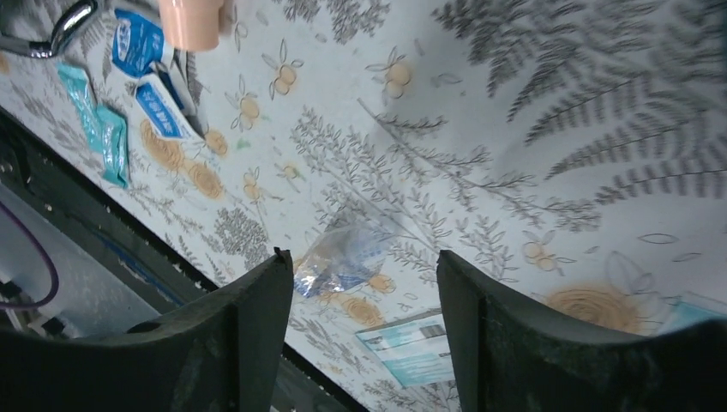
(1) Need the closer of the spot at pixel column 29, row 50 and the spot at pixel column 547, row 93 to the camera.
Solution: The spot at pixel column 547, row 93
(2) Work out how far the spot at pixel column 47, row 328 is from the camera's viewpoint.
Solution: 69.3 cm
(3) The spot at pixel column 315, row 96: less than 8 cm from camera? Reply YES or NO.
Solution: NO
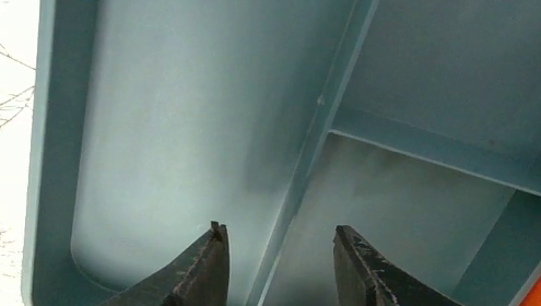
(4) Need the closer of the spot at pixel column 172, row 39 and the spot at pixel column 196, row 197 to the camera.
Solution: The spot at pixel column 172, row 39
(5) Work out how far the spot at pixel column 153, row 96 is from the camera's viewpoint.
Solution: 15.3 cm
(6) The spot at pixel column 32, row 53: less than 9 cm from camera? Reply YES or NO.
Solution: NO
